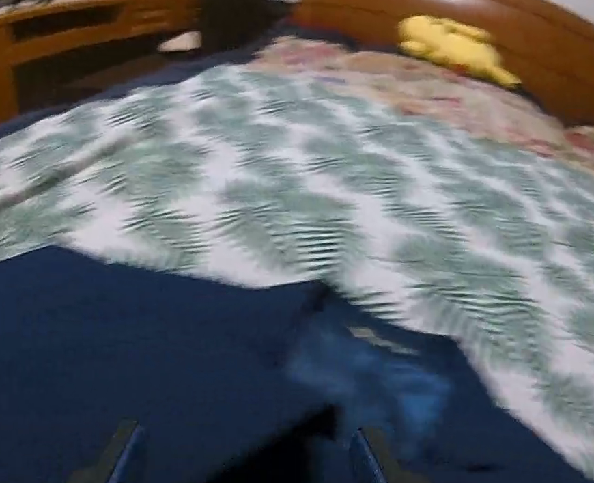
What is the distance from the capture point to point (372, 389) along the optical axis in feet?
0.858

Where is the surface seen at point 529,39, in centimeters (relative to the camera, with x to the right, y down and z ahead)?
(96.4, -87.3, 140.4)

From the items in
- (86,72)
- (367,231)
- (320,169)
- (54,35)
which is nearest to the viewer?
(367,231)

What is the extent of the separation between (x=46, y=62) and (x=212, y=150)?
1.051 m

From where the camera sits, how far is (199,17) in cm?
120.8

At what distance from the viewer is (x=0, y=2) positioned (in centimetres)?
108.4

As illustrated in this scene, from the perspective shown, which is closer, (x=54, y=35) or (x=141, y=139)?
(x=141, y=139)

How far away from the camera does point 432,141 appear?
2.556 feet

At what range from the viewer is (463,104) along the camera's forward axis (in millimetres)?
1203

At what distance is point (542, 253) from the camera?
0.472 m

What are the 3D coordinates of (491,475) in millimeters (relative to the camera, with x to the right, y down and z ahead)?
(121, 130, 202)

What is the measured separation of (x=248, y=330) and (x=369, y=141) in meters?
0.508

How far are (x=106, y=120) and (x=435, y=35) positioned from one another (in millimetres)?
1257

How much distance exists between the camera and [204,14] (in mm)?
1199

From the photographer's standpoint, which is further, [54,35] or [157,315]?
[54,35]

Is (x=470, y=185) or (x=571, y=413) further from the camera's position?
(x=470, y=185)

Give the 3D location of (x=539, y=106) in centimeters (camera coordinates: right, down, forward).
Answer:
(91.1, -54.6, 134.0)

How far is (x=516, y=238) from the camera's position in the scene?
487 mm

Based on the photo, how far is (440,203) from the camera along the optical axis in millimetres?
531

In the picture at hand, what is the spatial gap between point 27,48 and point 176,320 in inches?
50.17

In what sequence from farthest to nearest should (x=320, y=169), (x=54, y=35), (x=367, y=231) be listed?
(x=54, y=35)
(x=320, y=169)
(x=367, y=231)

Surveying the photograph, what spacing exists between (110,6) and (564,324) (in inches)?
65.35

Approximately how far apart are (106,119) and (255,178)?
351 millimetres
